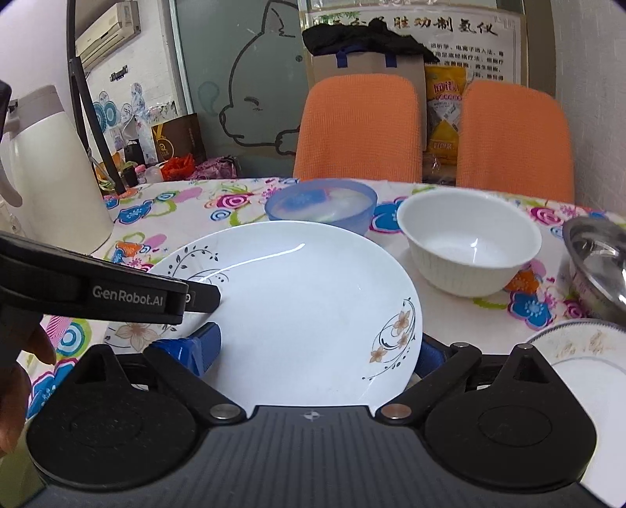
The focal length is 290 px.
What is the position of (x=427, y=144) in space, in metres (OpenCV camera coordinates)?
(0.427, -0.420, 0.988)

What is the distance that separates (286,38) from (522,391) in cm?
147.9

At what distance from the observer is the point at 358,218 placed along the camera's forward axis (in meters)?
0.23

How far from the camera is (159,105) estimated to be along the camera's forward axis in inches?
60.10

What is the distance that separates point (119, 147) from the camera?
1.82m

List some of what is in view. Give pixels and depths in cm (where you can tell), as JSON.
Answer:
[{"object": "small patterned plate", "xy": [579, 351]}, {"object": "white bowl", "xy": [469, 242], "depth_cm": 24.2}, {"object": "blue translucent bowl", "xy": [320, 203]}, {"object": "white jug", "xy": [51, 176]}, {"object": "steel bowl", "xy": [599, 262]}]

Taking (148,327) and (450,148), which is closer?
(148,327)

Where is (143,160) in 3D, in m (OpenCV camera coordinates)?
(-1.213, -0.678, 1.753)

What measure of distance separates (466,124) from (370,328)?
74.0 cm

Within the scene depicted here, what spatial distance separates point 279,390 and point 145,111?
2129mm

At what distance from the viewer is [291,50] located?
1.12 m

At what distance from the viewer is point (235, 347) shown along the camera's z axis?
14.8 cm

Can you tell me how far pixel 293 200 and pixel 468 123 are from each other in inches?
24.88

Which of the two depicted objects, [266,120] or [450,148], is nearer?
[450,148]

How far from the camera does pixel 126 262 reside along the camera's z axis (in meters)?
0.29

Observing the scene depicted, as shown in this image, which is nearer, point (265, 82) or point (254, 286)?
point (254, 286)

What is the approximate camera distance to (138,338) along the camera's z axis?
135 millimetres

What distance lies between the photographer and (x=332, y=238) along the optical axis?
0.18 metres
